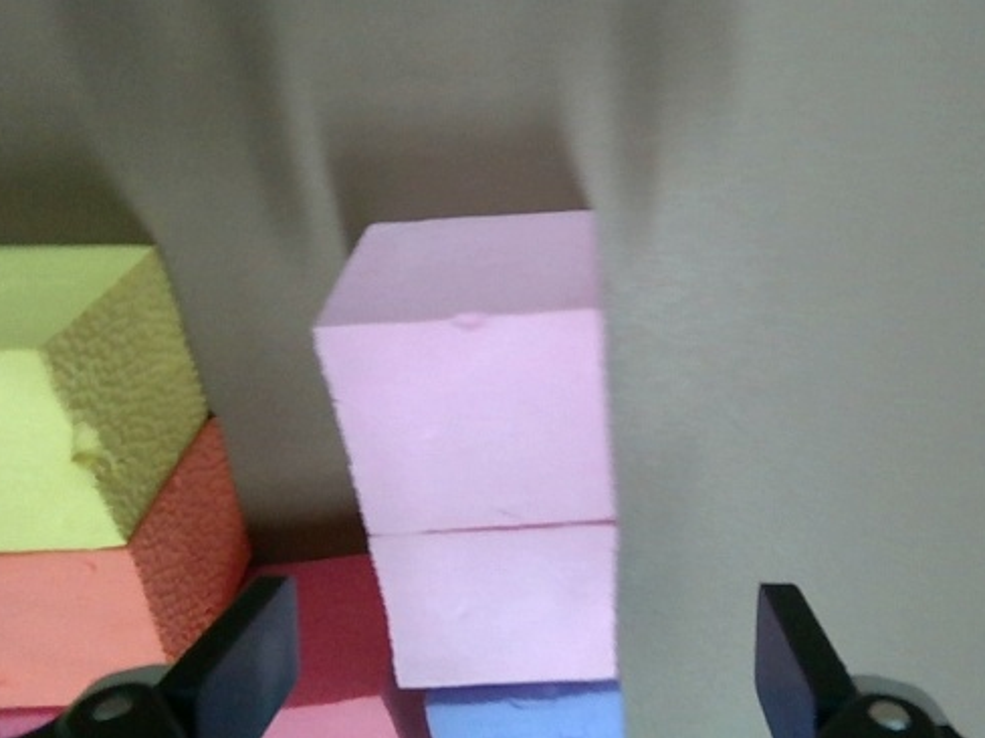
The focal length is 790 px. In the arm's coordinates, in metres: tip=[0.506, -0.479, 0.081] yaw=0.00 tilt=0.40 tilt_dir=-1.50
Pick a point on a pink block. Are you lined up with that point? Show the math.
Pink block: pixel (487, 605)
Going straight down, the gripper lands at: (530, 540)
Error right in the picture ≈ -0.012 m
Error up in the picture ≈ -0.021 m
Picture right, in the arm's axes = (cos(yaw), sin(yaw)) = (cos(0.00), sin(0.00)) = (1.000, 0.000)
Picture up, in the arm's axes = (-sin(yaw), cos(yaw)) = (0.000, 1.000)
Move = error right · picture right + error up · picture up = -0.012 · (1.000, 0.000) + (-0.021) · (0.000, 1.000) = (-0.012, -0.021) m
Goal = tip + move = (0.506, -0.479) + (-0.012, -0.021) = (0.494, -0.500) m
Length of the move = √((-0.012)² + (-0.021)²) = 0.024 m
Lined up (within 0.02 m)? 0.024 ≥ 0.02, so no
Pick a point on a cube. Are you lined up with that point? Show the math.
Cube: pixel (67, 408)
Going straight down, the gripper lands at: (530, 540)
Error right in the picture ≈ -0.102 m
Error up in the picture ≈ 0.036 m
Picture right, in the arm's axes = (cos(yaw), sin(yaw)) = (cos(0.00), sin(0.00)) = (1.000, 0.000)
Picture up, in the arm's axes = (-sin(yaw), cos(yaw)) = (0.000, 1.000)
Move = error right · picture right + error up · picture up = -0.102 · (1.000, 0.000) + 0.036 · (0.000, 1.000) = (-0.102, 0.036) m
Goal = tip + move = (0.506, -0.479) + (-0.102, 0.036) = (0.404, -0.443) m
Length of the move = √((-0.102)² + 0.036²) = 0.108 m
Lined up (within 0.02 m)? 0.108 ≥ 0.02, so no
